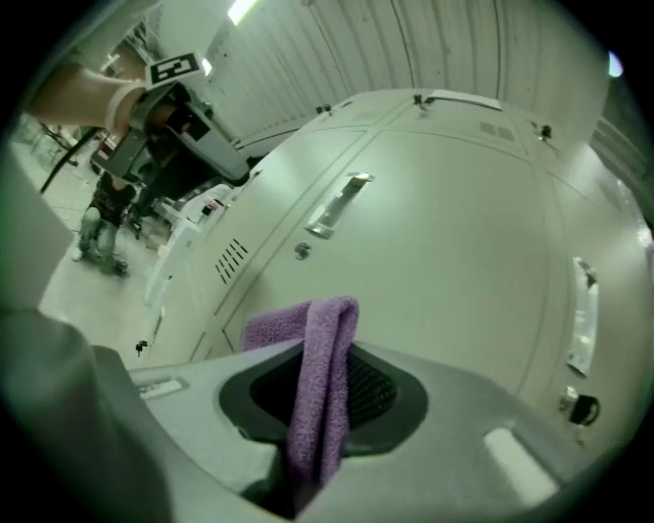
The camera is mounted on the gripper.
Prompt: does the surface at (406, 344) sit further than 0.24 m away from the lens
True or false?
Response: False.

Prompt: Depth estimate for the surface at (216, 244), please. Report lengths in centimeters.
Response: 26.8 cm from the camera.

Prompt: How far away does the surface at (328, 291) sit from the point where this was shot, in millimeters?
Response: The depth is 138 mm.

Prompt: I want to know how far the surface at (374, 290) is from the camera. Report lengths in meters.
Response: It's about 0.122 m away.

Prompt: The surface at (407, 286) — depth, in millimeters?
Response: 114 mm or so.

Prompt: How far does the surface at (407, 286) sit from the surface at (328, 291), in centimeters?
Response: Estimated: 6.7 cm.

